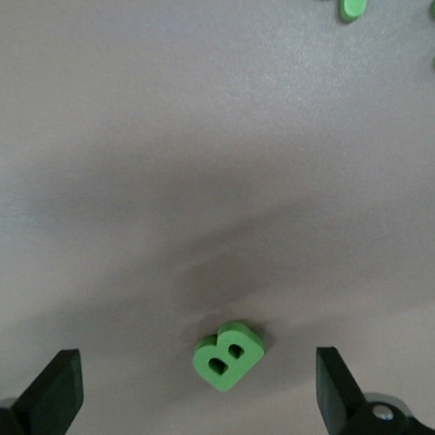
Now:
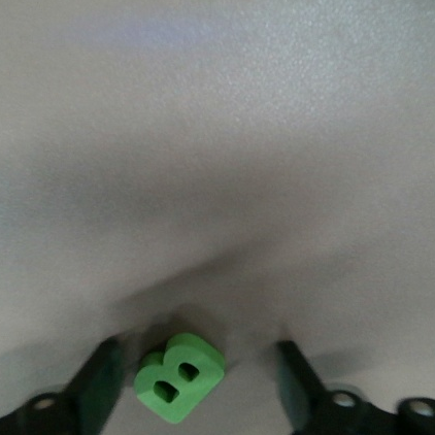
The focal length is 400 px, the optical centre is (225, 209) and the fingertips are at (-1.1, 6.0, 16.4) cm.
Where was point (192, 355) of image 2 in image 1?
[239, 339]
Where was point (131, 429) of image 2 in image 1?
[189, 395]
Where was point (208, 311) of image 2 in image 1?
[251, 304]
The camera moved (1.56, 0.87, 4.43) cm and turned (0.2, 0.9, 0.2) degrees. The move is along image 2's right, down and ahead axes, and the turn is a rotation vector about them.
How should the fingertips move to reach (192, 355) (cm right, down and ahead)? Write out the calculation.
In image 1: (239, 339)
Lens distortion: small
Corrected for the turn = (239, 339) rotated by (-0.2, -0.9, -0.2) degrees = (233, 340)
Disparity in x = 233 - 192 = 41 px
Pixels from centre = 233 - 225 = 8 px
Depth = (focal length · move right - pixels from centre · move ahead) / disparity = (400 · 1.56 - 8 · 4.43) / 41 = (624 - 35.44) / 41 = 588.56 / 41 = 14.4 cm
Right of the camera = (x - centre x) · depth / focal length = (192 - 225) · 14.4 / 400 = -1.2 cm
Down from the camera = (y - centre y) · depth / focal length = (355 - 209) · 14.4 / 400 = 5.3 cm
From the fingertips = (right, down, depth) - fingertips = (-1.2, 5.3, 14.4) - (-1.1, 6.0, 16.4) = (-0.1, -0.7, -2.0) cm
Between the fingers? yes
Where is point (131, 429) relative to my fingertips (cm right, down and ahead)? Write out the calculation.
In image 1: (189, 395)
Lens distortion: small
Corrected for the turn = (189, 395) rotated by (-0.2, -0.9, -0.2) degrees = (183, 397)
Disparity in x = 183 - 131 = 52 px
Pixels from centre = 183 - 225 = -42 px
Depth = (focal length · move right - pixels from centre · move ahead) / disparity = (400 · 1.56 - (-42) · 4.43) / 52 = (624 - (-186.06)) / 52 = 810.06 / 52 = 15.6 cm
Right of the camera = (x - centre x) · depth / focal length = (131 - 225) · 15.6 / 400 = -3.7 cm
Down from the camera = (y - centre y) · depth / focal length = (429 - 209) · 15.6 / 400 = 8.6 cm
From the fingertips = (right, down, depth) - fingertips = (-3.7, 8.6, 15.6) - (-1.1, 6.0, 16.4) = (-2.6, 2.6, -0.8) cm
Between the fingers? no
